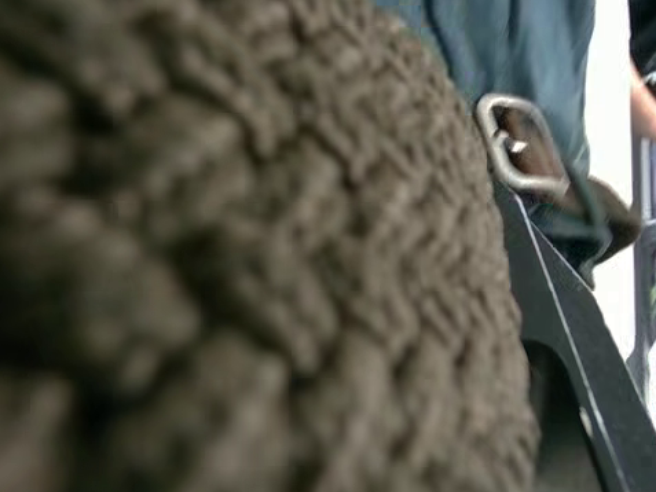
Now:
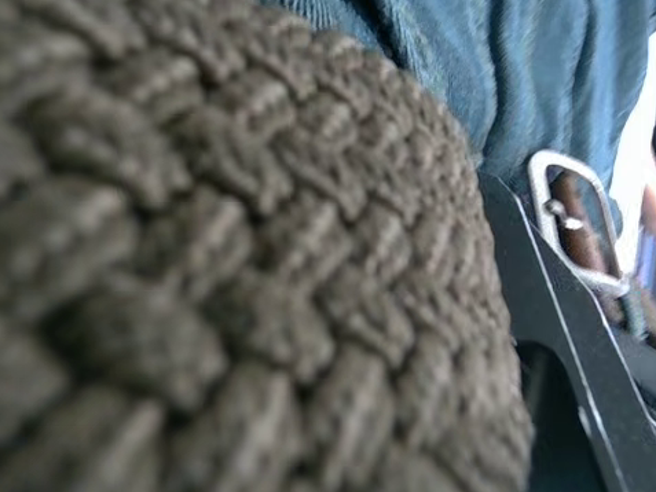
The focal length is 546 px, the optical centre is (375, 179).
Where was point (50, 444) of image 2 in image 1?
on the gripper
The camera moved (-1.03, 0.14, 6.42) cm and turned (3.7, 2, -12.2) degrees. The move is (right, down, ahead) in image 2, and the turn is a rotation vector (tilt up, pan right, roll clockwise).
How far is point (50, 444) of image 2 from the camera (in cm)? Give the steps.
In image 1: it moves with the camera, so can't triangulate
Depth ≈ 3.5 cm
